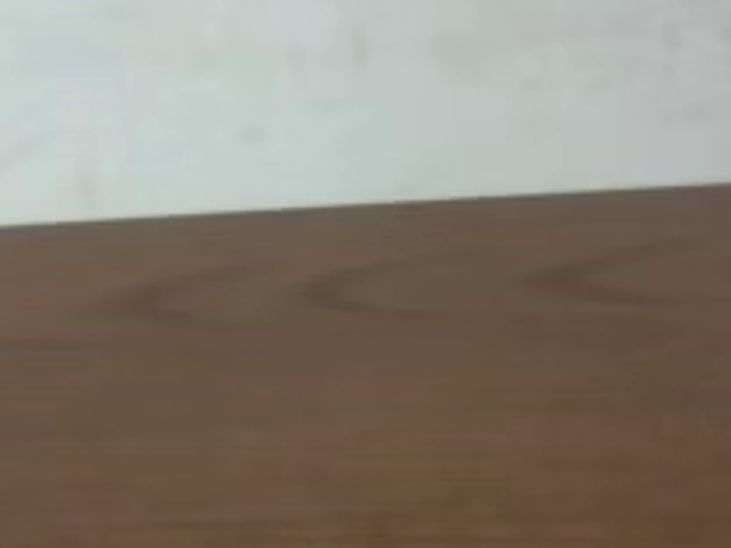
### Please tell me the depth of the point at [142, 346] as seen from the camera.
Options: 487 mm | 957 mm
487 mm

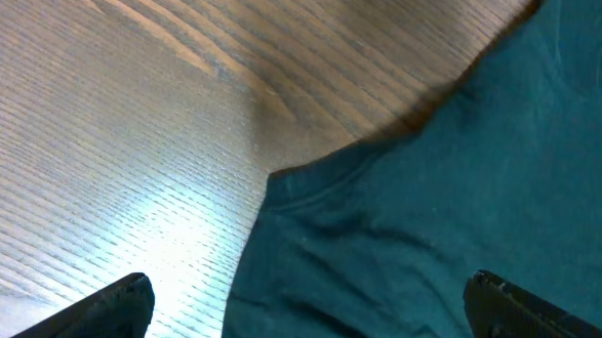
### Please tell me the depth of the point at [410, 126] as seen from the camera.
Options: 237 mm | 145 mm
237 mm

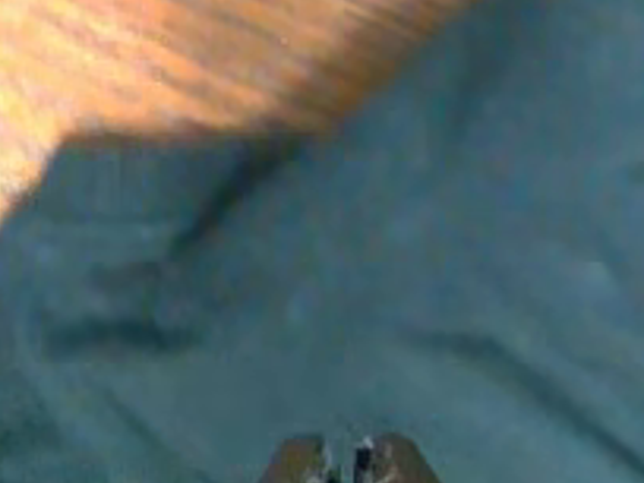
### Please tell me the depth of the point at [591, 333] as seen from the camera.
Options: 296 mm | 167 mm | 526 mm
296 mm

